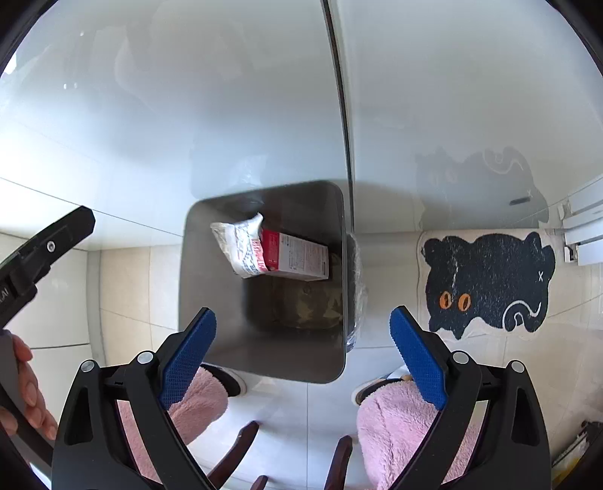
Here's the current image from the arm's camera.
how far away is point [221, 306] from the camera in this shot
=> 30.1cm
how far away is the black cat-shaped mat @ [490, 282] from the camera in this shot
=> 47.2cm
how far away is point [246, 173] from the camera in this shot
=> 21.0cm
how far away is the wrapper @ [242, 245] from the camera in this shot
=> 29.0cm
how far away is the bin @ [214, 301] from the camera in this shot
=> 29.0cm
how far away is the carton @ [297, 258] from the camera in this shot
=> 35.4cm
